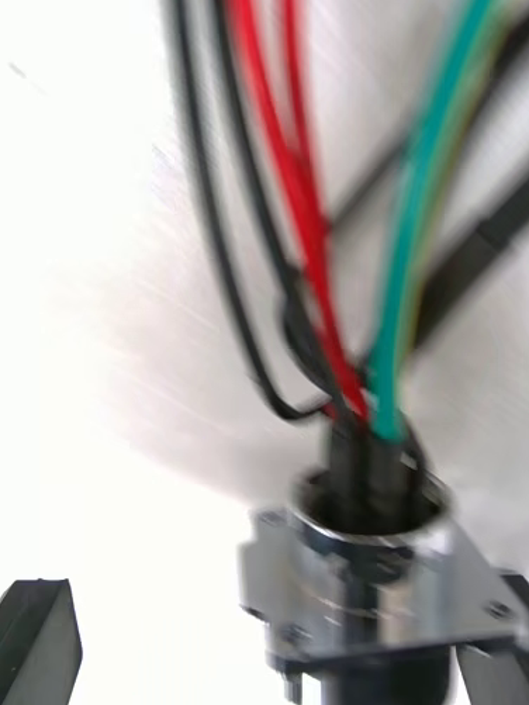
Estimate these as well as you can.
From the camera's point of view, is the metal socket near [373, 602] or the surface at [58, 365] farther away?
Between the surface at [58, 365] and the metal socket near [373, 602], the object deeper in the scene is the surface at [58, 365].
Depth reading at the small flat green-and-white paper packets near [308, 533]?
This photo doesn't show any small flat green-and-white paper packets.
